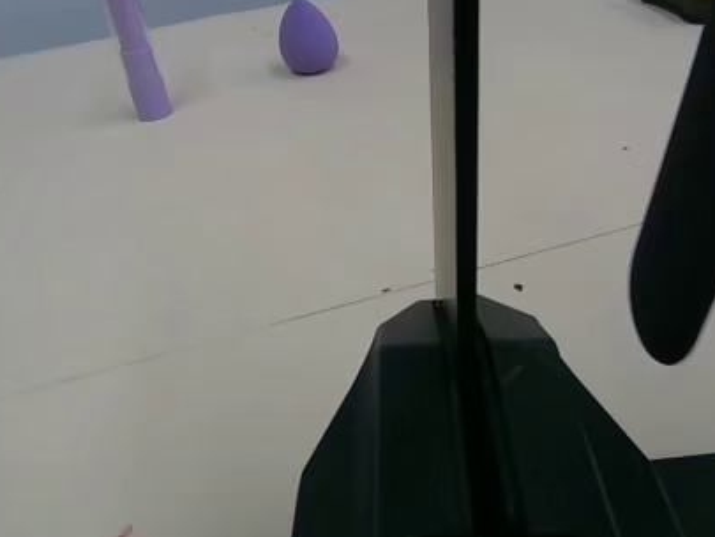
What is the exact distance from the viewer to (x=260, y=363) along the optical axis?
211 mm

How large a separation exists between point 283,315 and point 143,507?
0.249ft

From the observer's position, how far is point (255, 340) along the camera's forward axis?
220 millimetres

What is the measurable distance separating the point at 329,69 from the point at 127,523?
1.031ft

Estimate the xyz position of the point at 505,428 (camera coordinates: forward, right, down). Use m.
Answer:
(0.066, 0.014, 0.015)

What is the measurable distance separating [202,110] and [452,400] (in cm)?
35.2

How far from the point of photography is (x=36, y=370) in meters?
0.224

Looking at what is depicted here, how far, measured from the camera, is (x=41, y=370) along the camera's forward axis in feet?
0.733

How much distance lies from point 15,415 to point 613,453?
191 mm

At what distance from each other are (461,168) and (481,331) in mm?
20

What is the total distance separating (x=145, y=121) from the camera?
0.390 meters

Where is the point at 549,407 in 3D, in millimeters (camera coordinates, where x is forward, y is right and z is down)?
(68, 19, 14)

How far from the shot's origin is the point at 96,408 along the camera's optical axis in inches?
8.07

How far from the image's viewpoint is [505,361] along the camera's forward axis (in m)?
0.073

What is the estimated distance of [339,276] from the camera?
24.2 cm

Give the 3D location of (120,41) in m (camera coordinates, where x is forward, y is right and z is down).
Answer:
(0.375, -0.128, -0.122)

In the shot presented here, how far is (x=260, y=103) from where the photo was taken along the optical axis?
38.9cm
